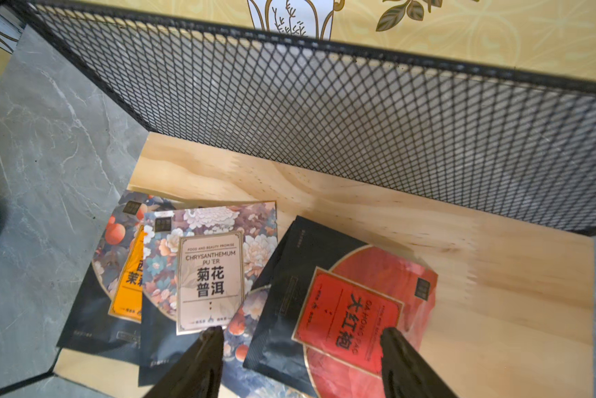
Input: Checking alignment with the red tea bag at 352,314: does the arm go left or right?
a: right
b: left
Output: a
Input: Along the approach direction, how far is the red tea bag at 352,314 past the fingertips in millimetres? No need to be exact.
Output: 25 millimetres
